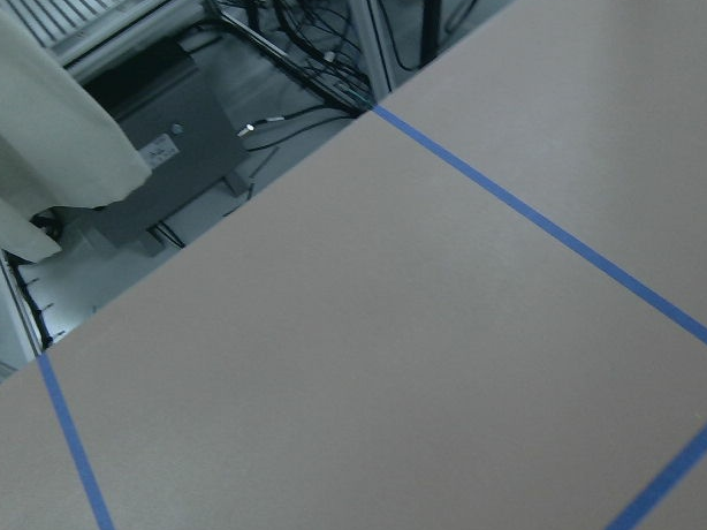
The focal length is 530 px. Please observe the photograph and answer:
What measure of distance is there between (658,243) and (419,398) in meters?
0.21

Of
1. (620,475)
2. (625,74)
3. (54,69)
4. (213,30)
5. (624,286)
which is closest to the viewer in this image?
(620,475)

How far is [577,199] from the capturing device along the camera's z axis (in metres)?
0.43

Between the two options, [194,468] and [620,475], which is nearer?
[620,475]

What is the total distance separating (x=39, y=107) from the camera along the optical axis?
85.5 cm

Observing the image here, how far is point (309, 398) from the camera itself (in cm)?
40.3

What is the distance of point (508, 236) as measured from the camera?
433 millimetres

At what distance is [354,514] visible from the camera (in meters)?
0.35

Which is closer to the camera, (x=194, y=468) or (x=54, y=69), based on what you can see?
(x=194, y=468)

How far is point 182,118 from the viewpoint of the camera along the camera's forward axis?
1.31 metres

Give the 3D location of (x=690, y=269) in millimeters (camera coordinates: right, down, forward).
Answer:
(241, 3, 379)

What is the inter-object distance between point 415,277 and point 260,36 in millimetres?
1795

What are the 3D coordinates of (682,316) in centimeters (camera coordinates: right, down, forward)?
(22.5, 3.5, 36.2)

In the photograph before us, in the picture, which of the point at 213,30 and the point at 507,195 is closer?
the point at 507,195

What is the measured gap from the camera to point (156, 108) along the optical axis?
1.26m

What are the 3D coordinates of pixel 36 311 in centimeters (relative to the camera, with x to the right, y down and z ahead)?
(-91.8, 13.5, 155.2)

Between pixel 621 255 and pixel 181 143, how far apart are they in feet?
3.90

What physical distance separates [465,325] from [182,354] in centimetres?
23.7

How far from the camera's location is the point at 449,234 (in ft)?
1.48

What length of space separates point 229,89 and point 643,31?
5.241ft

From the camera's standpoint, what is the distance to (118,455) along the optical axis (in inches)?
16.47

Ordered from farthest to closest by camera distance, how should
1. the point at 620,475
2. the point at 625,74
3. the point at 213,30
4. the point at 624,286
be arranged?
the point at 213,30 > the point at 625,74 > the point at 624,286 > the point at 620,475

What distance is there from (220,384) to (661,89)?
1.503 ft
